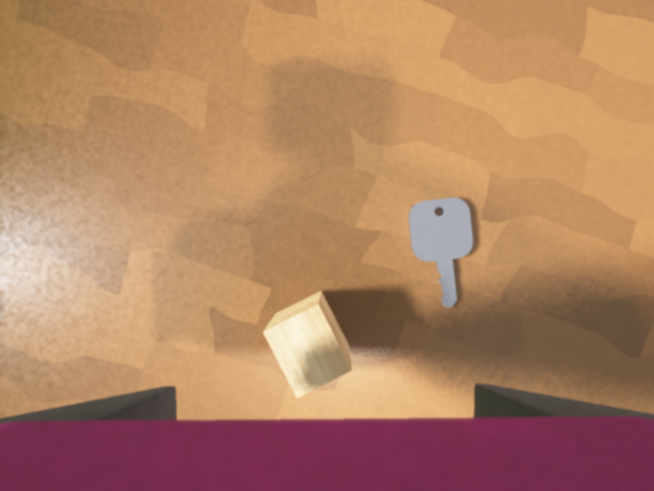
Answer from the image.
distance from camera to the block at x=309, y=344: 17 centimeters
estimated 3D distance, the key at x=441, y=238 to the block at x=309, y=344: 8 centimeters
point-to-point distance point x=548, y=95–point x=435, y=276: 9 centimeters
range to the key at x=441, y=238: 20 centimeters
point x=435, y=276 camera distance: 20 centimeters
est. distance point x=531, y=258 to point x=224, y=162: 14 centimeters
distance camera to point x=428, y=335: 20 centimeters
